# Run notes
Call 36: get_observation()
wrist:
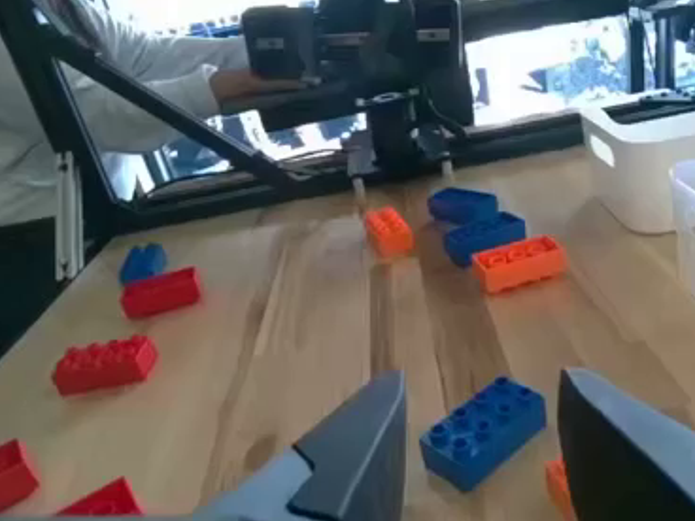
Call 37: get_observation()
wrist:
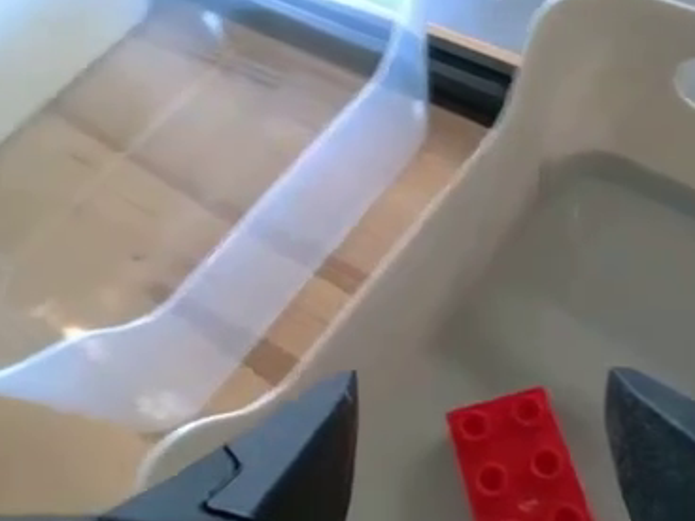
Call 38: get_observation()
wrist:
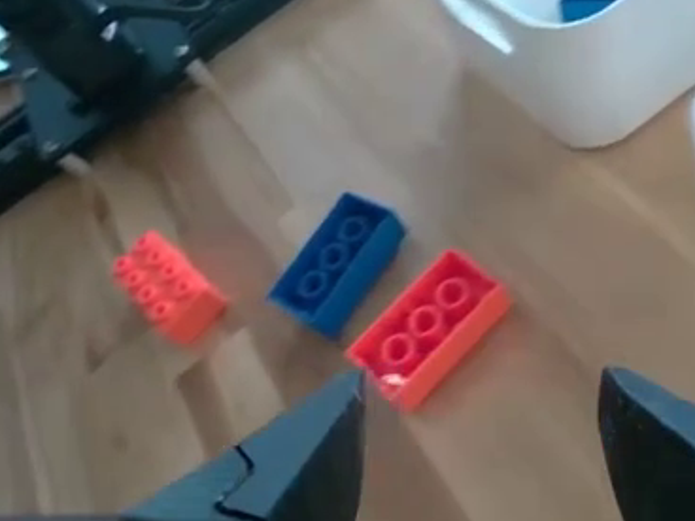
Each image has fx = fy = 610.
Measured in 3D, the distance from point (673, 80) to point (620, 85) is 3.9 cm.
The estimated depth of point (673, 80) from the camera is 26.5 cm.
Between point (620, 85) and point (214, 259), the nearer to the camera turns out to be point (620, 85).
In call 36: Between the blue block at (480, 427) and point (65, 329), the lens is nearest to the blue block at (480, 427).
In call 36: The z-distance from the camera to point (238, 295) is 55.4 cm.
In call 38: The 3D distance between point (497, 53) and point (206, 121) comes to 21.6 cm.
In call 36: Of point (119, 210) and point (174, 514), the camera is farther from point (119, 210).
